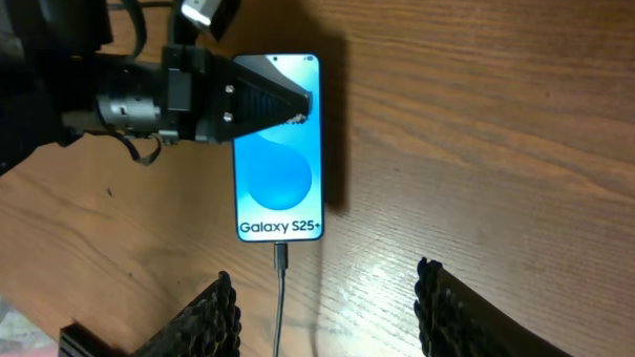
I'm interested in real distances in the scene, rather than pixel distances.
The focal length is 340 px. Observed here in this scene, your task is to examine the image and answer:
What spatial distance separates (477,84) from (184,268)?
0.38 m

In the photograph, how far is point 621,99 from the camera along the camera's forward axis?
224 millimetres

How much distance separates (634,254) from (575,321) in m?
0.06

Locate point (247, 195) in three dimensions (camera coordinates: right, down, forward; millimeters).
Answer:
(-58, 14, 281)

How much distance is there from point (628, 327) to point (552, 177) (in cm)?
11.0

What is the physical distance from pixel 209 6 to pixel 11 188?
0.61 m

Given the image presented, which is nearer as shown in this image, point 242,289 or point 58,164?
point 242,289

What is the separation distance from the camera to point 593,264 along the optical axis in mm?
237

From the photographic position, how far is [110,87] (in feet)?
0.80

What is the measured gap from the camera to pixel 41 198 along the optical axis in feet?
1.85

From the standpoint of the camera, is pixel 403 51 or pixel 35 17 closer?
pixel 35 17

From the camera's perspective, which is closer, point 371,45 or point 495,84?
point 495,84

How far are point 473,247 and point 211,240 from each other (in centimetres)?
27.9

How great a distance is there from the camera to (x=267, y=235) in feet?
0.93

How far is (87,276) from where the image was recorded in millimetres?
518

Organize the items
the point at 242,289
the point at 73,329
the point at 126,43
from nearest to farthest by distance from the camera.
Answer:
the point at 242,289, the point at 126,43, the point at 73,329

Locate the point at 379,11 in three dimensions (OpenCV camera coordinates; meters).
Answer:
(0.053, -0.144, 0.291)

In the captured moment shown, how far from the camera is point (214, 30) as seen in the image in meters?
0.27

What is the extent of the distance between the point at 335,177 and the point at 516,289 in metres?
0.17

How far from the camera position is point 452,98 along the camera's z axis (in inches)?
10.65

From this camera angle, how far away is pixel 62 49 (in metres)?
0.23

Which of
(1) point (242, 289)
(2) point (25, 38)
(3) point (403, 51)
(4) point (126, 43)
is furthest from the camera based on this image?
(4) point (126, 43)

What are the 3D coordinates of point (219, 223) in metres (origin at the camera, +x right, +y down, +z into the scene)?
(-0.112, 0.051, 0.389)
